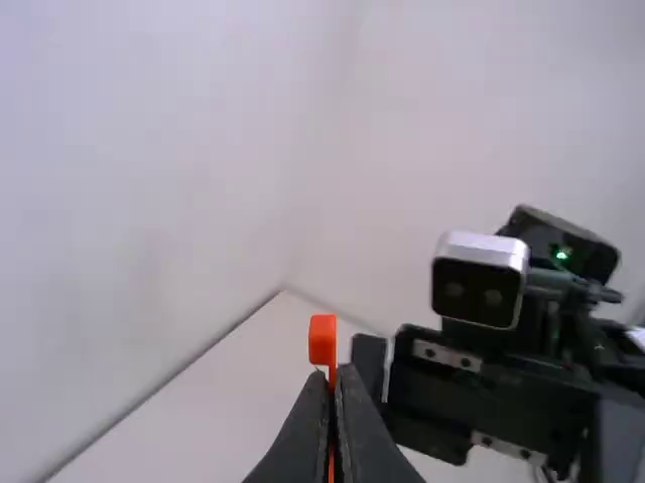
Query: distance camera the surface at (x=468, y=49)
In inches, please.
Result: 31.9 in
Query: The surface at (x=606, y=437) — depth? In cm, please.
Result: 16.0 cm
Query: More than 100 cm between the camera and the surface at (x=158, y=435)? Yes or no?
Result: no
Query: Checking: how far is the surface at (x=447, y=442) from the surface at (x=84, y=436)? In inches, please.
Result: 21.9 in
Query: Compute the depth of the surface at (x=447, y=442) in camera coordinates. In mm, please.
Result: 217 mm
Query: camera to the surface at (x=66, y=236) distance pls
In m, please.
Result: 0.405 m
